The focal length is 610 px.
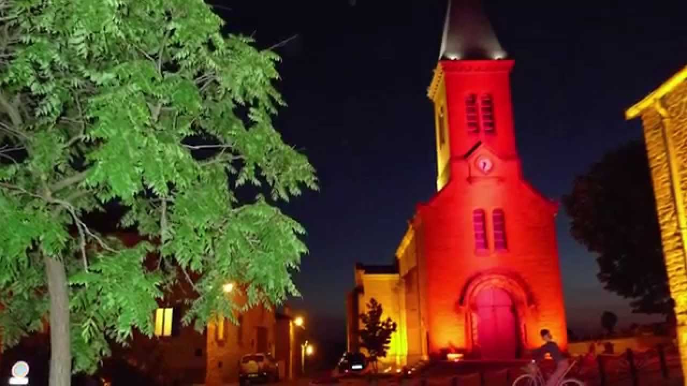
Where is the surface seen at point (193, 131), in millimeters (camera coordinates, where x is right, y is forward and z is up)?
(-1748, 7051, 716)

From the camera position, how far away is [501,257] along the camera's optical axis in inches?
1352

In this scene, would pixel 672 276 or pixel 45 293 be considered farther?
pixel 672 276

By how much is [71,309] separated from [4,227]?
3004 mm

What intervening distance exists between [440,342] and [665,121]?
21.3m

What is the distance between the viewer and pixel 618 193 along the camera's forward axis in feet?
107

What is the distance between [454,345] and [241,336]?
44.9ft

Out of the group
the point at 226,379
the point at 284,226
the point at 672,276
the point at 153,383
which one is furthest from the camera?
the point at 226,379

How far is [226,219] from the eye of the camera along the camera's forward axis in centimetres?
702

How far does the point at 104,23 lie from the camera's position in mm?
5590

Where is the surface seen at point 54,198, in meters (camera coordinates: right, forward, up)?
(-3.27, 6.84, -0.06)

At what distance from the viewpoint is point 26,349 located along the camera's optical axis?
17.9m

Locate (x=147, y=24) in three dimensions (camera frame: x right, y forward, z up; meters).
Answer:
(-2.14, 6.60, 1.84)

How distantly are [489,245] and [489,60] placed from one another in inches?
467

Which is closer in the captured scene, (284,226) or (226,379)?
(284,226)

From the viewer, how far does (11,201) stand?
5.98 m

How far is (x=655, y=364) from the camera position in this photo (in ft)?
68.8

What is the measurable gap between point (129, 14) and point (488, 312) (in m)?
30.2

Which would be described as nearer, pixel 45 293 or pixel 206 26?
pixel 206 26

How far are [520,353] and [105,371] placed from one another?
68.7 feet

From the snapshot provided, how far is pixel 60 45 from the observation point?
629cm

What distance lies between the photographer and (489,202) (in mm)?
35250

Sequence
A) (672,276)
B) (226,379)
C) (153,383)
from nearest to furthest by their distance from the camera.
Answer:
(672,276) < (153,383) < (226,379)
